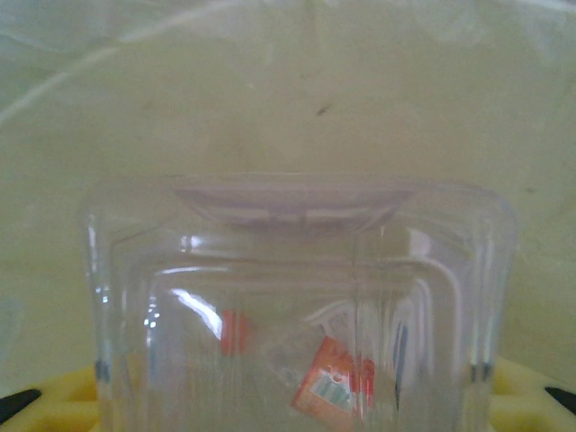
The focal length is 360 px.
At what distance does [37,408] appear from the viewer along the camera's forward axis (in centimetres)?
6.2

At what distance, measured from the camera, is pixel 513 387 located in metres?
0.06

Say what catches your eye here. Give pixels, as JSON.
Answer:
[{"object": "clear plastic bottle", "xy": [297, 298]}]

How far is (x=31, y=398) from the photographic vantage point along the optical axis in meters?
0.07

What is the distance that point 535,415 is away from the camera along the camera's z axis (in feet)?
0.18

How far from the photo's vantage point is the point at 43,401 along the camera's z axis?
0.06 meters
